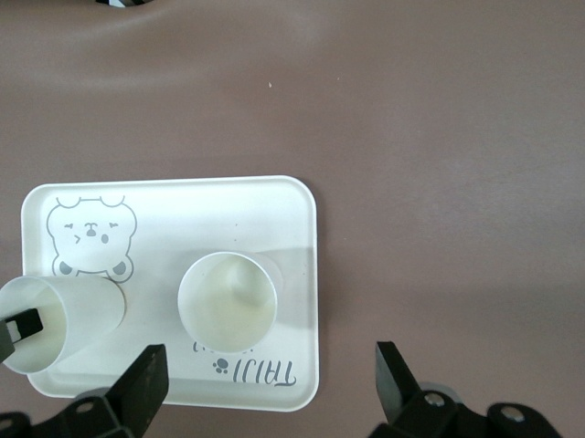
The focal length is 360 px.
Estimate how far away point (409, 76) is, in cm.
31.9
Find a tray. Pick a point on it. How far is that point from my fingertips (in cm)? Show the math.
Where the fingertips would meet: at (271, 349), depth ≈ 16.4 cm
Tray: at (153, 227), depth ≈ 35.5 cm
Ahead = object depth − fingertip depth = 35.5 − 16.4 = 19.1 cm
Right of the fingertips ≈ -13.2 cm
Down from the fingertips ≈ -5.2 cm
Straight-line distance = √(ahead² + right² + down²) = √(19.1² + (-13.2)² + (-5.2)²) = 23.8 cm
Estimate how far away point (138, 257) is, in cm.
35.8
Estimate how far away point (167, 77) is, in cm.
35.2
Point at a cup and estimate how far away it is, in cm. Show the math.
Position in the image: (79, 309)
Edges: (62, 277), (62, 359)
Apparent span = 359 − 277 = 82 px
Physical span ≈ 7.0 cm
Depth = focal length × physical span ÷ apparent span = 360 × 7.0 ÷ 82 = 30.7 cm
